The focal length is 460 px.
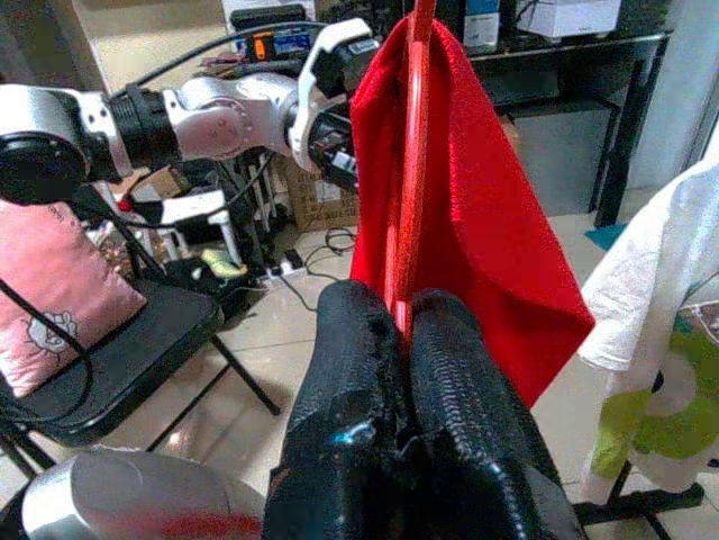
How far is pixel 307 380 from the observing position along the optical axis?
6.9 centimetres

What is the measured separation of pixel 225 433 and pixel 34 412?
0.470m

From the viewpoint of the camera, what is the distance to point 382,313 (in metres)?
0.077

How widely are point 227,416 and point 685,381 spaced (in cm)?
103.7

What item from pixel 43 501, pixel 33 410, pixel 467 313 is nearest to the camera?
pixel 467 313

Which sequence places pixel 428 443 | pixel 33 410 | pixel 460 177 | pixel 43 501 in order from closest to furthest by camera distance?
pixel 428 443 → pixel 460 177 → pixel 43 501 → pixel 33 410

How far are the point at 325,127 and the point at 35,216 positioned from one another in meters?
0.786

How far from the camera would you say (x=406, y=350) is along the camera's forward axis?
7.7cm

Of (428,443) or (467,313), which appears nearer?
(428,443)

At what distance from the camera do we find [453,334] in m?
0.073

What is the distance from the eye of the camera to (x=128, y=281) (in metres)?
1.097

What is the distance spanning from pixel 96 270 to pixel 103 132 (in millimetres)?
704

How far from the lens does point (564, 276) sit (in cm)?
13.9

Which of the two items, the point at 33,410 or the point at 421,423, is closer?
the point at 421,423

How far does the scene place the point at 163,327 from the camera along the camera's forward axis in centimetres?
94.3

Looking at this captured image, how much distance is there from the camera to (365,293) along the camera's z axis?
8.4 centimetres

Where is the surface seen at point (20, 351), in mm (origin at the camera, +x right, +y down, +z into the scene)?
(-612, 155, 811)

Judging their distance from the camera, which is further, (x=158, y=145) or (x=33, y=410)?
(x=33, y=410)

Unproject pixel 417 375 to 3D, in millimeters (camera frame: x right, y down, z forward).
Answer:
(8, 16, 68)

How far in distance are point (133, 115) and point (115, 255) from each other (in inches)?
42.96

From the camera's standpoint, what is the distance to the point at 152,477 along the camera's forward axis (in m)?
0.352

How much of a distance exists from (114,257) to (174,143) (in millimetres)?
1087

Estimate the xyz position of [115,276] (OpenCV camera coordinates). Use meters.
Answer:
(-0.521, 0.023, 0.957)
